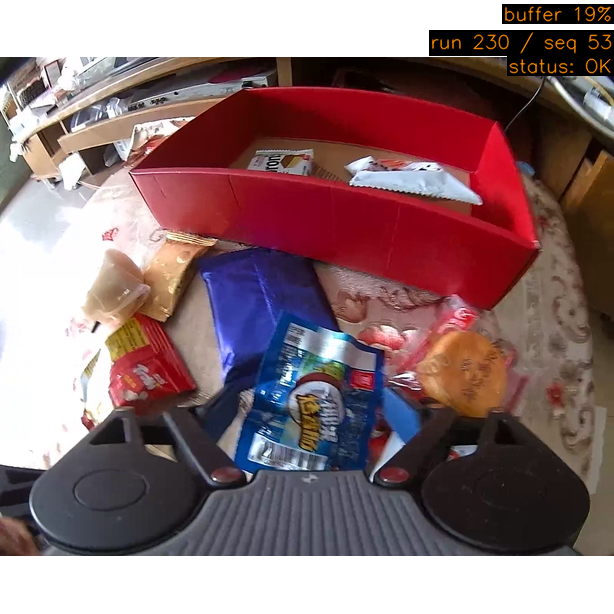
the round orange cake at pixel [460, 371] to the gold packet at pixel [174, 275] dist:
19.8 centimetres.
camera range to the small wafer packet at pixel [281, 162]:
23.0 centimetres.
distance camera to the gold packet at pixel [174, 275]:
19.2 centimetres.
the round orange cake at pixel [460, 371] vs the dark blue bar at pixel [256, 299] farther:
The dark blue bar.
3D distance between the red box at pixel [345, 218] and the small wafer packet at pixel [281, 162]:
12.7 centimetres.
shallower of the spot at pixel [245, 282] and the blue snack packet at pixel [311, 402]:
The blue snack packet at pixel [311, 402].
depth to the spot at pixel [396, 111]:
21.8 centimetres.
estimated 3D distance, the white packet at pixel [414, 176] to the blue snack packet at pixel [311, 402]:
13.2 centimetres.
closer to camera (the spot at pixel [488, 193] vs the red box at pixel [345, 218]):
The red box at pixel [345, 218].
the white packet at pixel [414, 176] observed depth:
13.6 centimetres.
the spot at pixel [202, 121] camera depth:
21.4 centimetres.
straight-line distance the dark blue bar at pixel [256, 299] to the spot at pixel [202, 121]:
20.0 centimetres.
